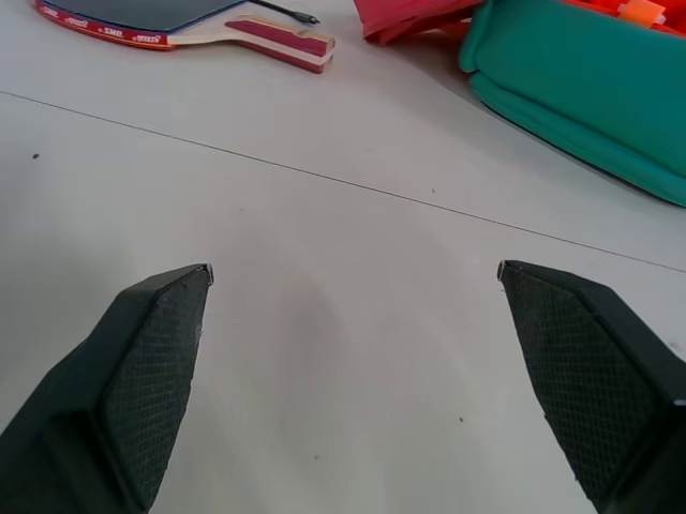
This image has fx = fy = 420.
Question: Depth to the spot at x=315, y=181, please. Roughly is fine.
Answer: The spot at x=315, y=181 sits about 9 inches away.

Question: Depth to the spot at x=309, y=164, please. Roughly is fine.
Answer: The spot at x=309, y=164 sits about 9 inches away.

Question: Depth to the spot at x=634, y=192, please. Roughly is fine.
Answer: The spot at x=634, y=192 sits about 11 inches away.

